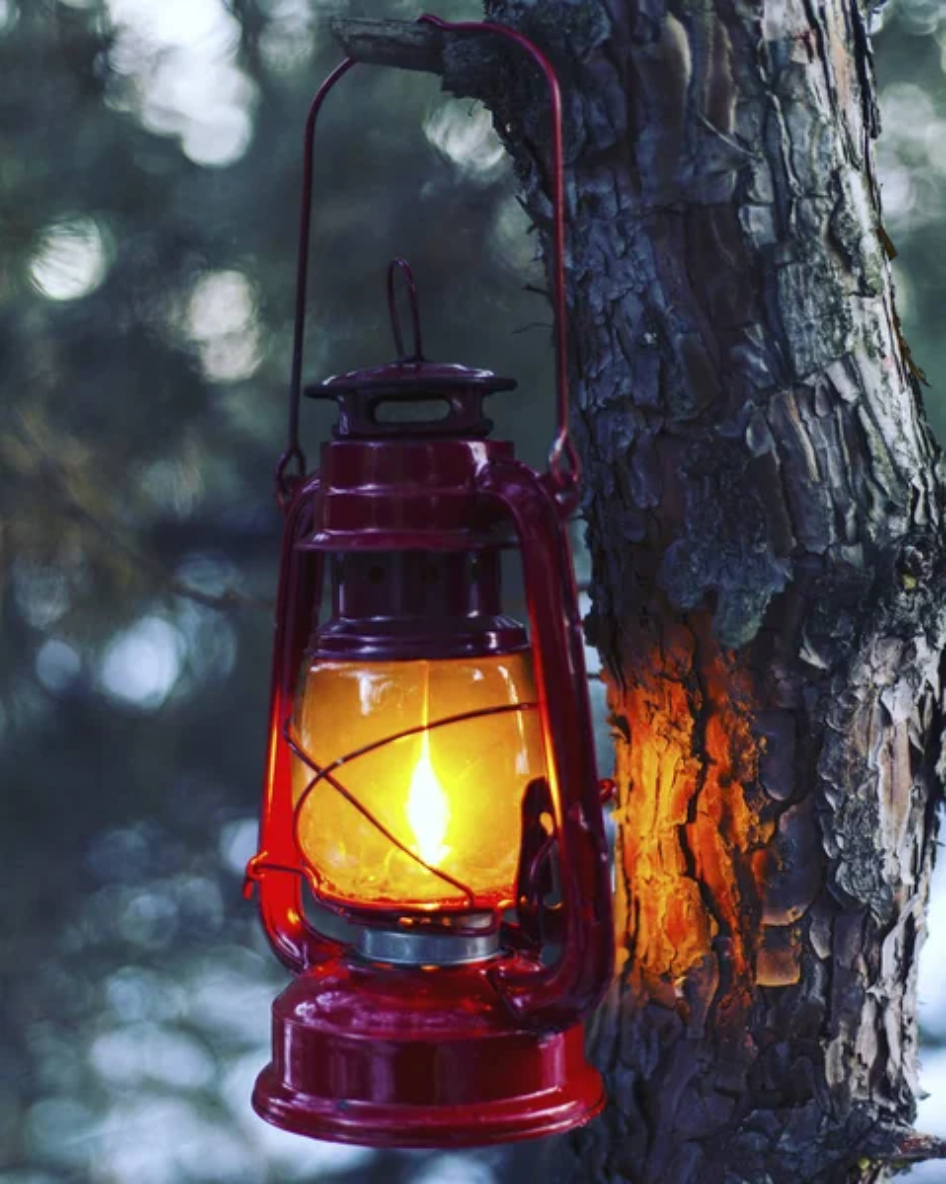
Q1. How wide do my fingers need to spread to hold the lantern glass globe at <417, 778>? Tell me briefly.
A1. 3.2 inches or so.

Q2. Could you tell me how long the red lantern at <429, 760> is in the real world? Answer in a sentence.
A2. I'd put the red lantern at <429, 760> at 14.0 inches.

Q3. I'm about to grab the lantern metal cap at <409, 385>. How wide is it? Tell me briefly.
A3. Around 2.5 inches, I'd say.

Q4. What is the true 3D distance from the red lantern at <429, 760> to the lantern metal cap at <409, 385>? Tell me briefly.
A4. Straight line: 4.7 inches.

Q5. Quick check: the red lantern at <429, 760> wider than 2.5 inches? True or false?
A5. true

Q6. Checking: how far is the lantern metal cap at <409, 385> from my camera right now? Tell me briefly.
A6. 30.4 inches.

